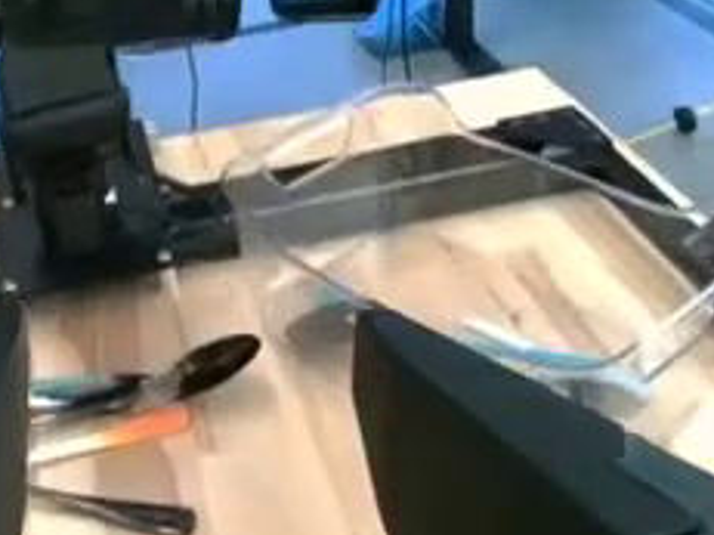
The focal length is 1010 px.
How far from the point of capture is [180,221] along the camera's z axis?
709mm

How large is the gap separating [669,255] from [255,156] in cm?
27.2

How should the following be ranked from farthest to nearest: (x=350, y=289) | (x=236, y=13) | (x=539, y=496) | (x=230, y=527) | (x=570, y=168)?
1. (x=570, y=168)
2. (x=350, y=289)
3. (x=230, y=527)
4. (x=236, y=13)
5. (x=539, y=496)

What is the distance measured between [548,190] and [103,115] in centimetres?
32.1

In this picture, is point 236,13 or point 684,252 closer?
point 236,13

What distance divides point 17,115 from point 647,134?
6.797 ft

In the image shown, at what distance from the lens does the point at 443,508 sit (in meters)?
0.090

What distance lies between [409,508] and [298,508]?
0.446 m

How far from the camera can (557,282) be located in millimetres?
674

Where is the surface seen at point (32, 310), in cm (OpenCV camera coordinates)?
(-21.9, 3.1, 65.8)

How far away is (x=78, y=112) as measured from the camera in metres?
0.604

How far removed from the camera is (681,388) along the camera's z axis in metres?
0.572

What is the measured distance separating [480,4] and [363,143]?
97.26 inches

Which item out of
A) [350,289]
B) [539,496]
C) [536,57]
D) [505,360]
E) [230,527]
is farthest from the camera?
[536,57]

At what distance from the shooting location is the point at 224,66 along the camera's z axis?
2.819 m

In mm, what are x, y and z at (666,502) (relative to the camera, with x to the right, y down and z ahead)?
(19, 15, 73)

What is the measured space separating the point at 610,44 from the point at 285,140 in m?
2.255

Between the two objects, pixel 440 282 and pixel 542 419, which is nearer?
pixel 542 419

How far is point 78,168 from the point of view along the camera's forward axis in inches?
25.22

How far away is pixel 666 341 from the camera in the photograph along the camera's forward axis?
49.5 centimetres

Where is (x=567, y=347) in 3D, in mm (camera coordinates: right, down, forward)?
(115, 45, 625)

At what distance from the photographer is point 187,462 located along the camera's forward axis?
55.4 centimetres
